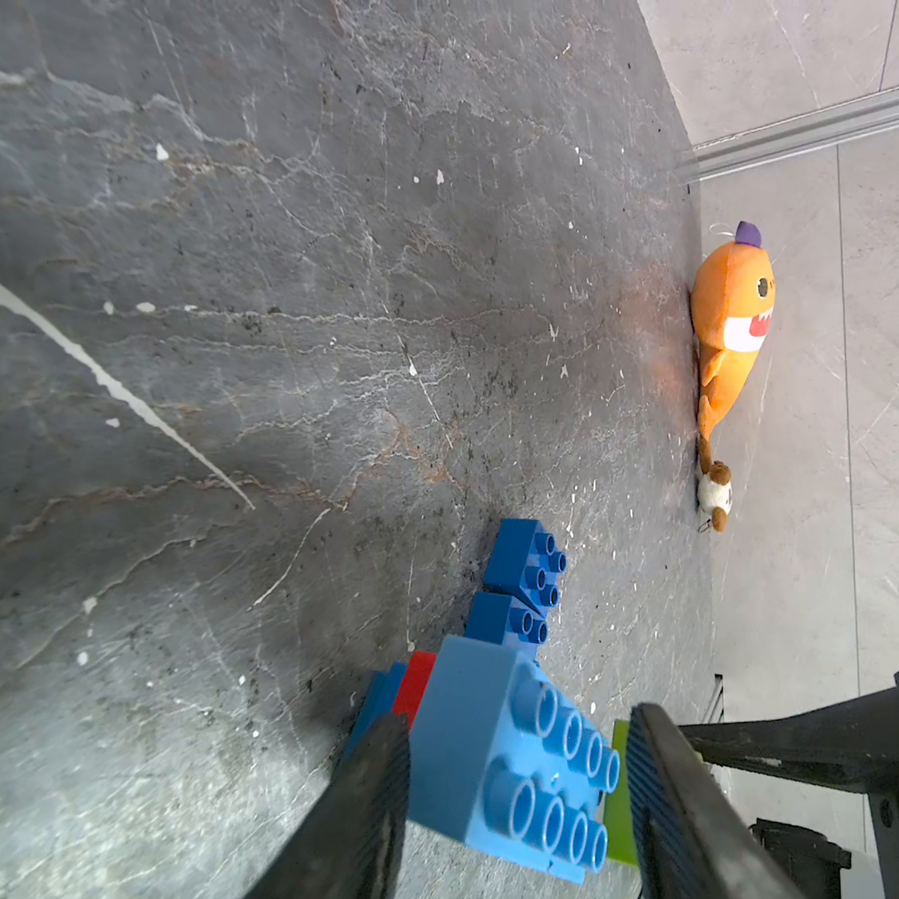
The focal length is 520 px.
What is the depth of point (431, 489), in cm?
20.0
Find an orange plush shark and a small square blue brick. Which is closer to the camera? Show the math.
Orange plush shark: pixel (736, 278), depth ≈ 59.4 cm
Small square blue brick: pixel (528, 563), depth ≈ 22.6 cm
Comparison: 22.6 < 59.4
Closer: small square blue brick
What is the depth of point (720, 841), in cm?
6.4
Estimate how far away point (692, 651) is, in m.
0.61
